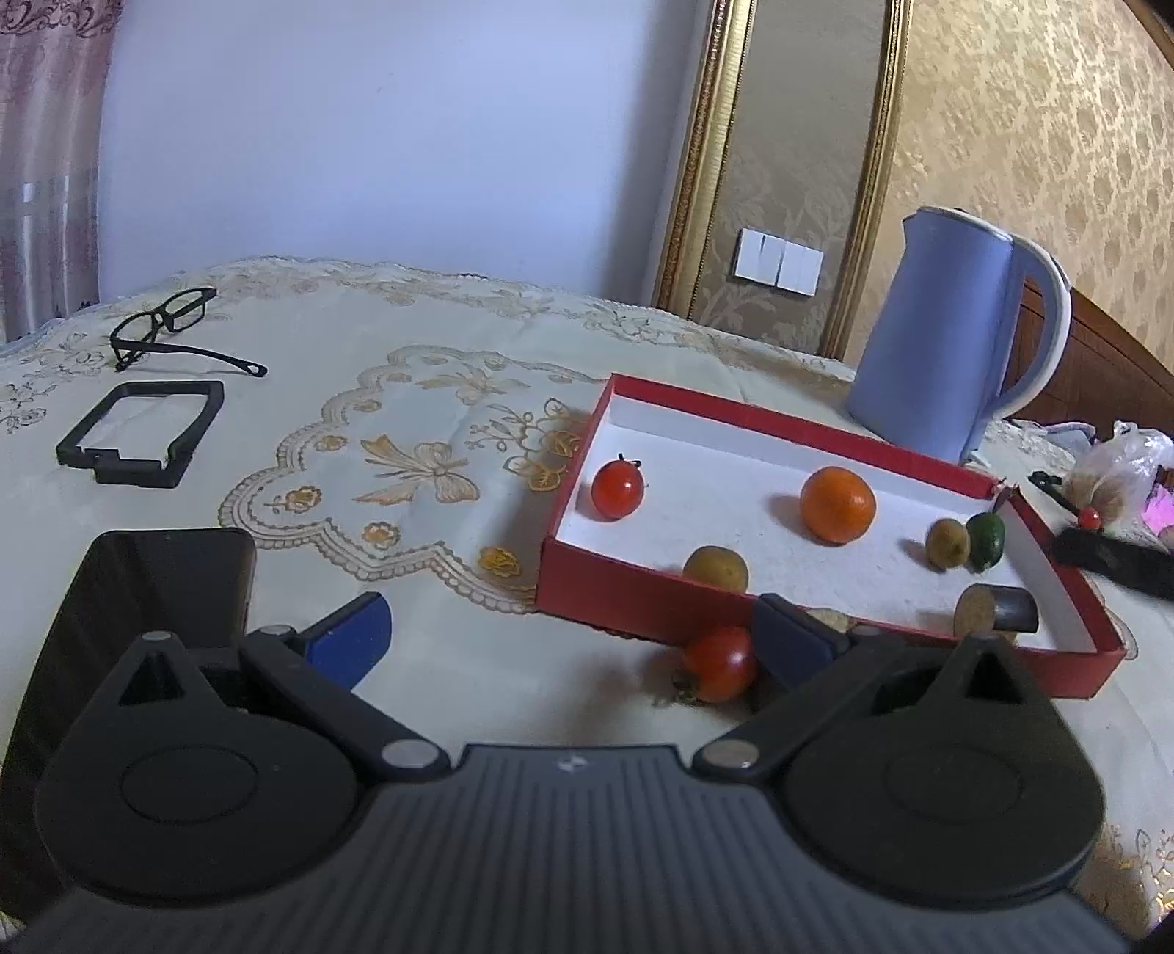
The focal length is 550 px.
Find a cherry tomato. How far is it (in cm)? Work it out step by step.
Location: (617, 488)
Edges: (594, 503), (641, 474)
Apparent size = sqrt((641 - 594)^2 + (503 - 474)^2) = 55 px
Real size: about 2.6 cm
Depth = focal length * real size / apparent size = 550 * 2.6 / 55 = 26.0 cm
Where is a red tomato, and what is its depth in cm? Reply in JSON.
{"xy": [723, 664], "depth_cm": 16.5}
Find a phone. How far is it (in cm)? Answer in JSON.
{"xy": [136, 581], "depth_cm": 15.0}
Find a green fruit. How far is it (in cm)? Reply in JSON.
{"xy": [988, 534], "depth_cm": 26.7}
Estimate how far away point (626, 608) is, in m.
0.19
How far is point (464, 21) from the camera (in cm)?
72.6
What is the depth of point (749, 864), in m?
0.04
